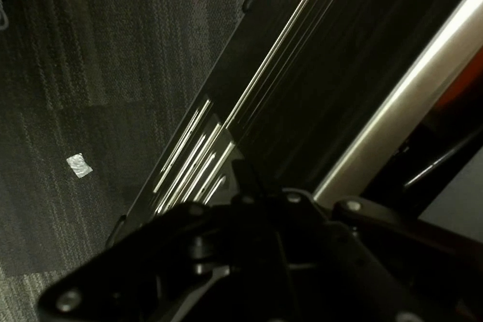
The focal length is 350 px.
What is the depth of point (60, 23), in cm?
86.9
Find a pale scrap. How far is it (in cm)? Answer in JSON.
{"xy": [80, 165], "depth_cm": 101.5}
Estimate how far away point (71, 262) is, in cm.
114.0
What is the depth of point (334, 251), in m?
0.095
